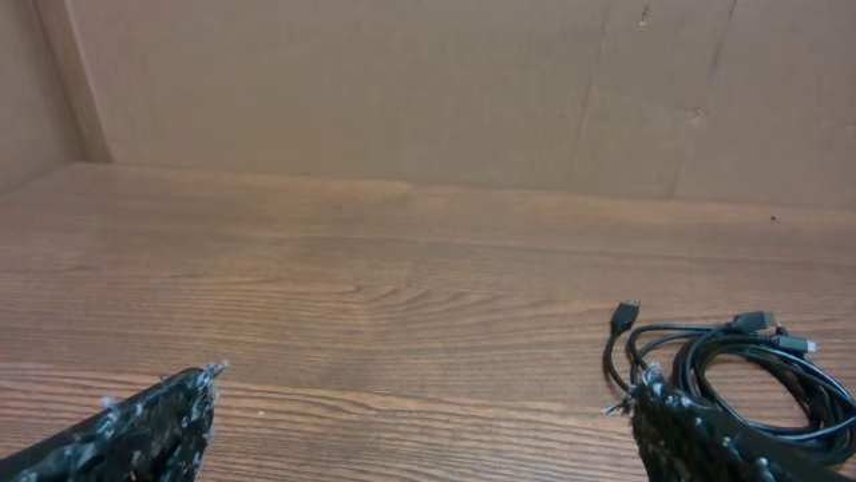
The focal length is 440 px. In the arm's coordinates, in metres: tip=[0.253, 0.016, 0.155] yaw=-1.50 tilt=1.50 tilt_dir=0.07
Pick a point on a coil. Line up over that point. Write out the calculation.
Coil: pixel (749, 362)
Spot straight below the gripper: below the picture
Error right in the picture ≈ 0.263 m
Error up in the picture ≈ 0.182 m
Picture right, in the arm's axes = (cos(yaw), sin(yaw)) = (cos(-1.50), sin(-1.50)) = (0.071, -0.997)
Picture up, in the arm's axes = (-sin(yaw), cos(yaw)) = (0.997, 0.071)
Move = error right × picture right + error up × picture up = 0.263 × (0.071, -0.997) + 0.182 × (0.997, 0.071) = (0.200, -0.249) m
Target = tip + move = (0.253, 0.016) + (0.200, -0.249) = (0.453, -0.233) m
Distance to move = √(0.200² + (-0.249)²) = 0.319 m
Already lined up (within 0.02 m)? 0.319 ≥ 0.02, so no
